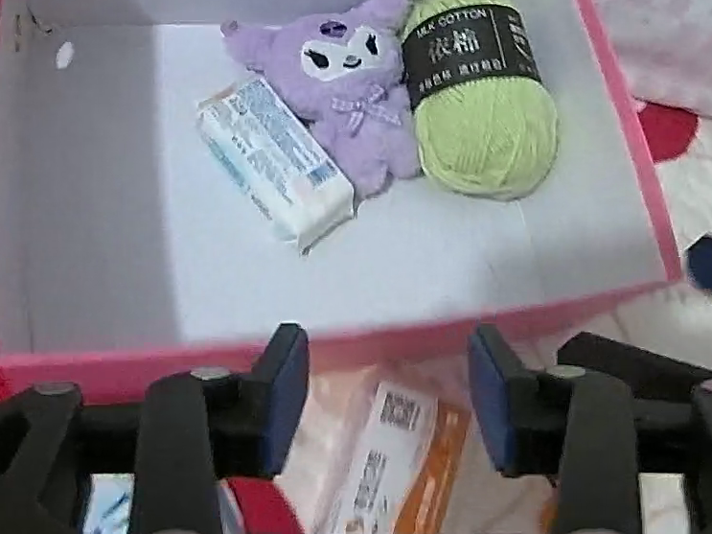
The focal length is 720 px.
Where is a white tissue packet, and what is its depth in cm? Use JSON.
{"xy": [276, 159], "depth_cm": 35.3}
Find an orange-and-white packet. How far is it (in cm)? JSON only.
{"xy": [403, 466], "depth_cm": 30.7}
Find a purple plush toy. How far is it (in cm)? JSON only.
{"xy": [343, 92], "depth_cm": 36.9}
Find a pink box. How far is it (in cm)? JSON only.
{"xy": [605, 82], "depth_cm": 35.1}
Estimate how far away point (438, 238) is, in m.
0.391
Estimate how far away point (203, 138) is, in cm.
36.6
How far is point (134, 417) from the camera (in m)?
0.092
